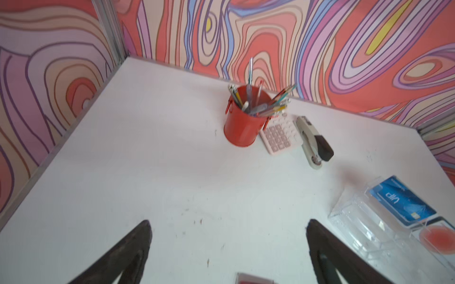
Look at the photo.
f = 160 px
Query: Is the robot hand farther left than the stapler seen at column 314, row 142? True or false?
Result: true
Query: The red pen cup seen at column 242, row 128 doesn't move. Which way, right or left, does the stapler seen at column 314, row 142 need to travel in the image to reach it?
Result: left
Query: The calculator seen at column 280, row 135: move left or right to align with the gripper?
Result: left
